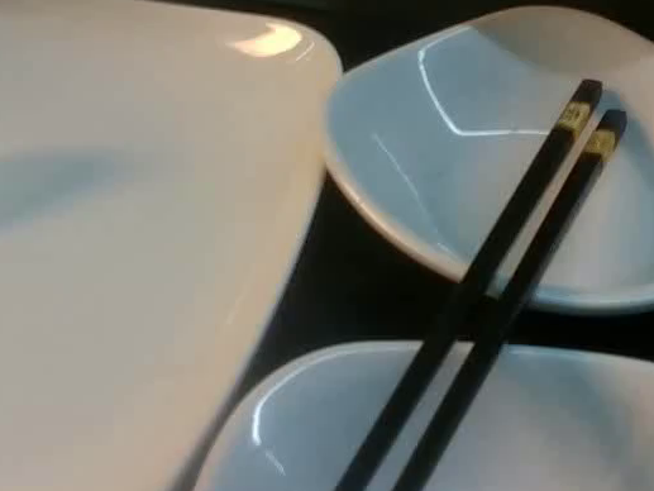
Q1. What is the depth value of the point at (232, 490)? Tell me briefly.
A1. It's 9 in away.

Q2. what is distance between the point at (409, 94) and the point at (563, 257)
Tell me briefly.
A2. About 3 in apart.

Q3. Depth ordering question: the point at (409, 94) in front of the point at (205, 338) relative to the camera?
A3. no

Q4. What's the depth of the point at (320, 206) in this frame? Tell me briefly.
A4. It's about 13 in away.

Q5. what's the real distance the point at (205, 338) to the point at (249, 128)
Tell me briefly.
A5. I'd say 3 in.

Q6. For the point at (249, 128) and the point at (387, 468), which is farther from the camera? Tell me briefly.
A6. Farther: the point at (249, 128)

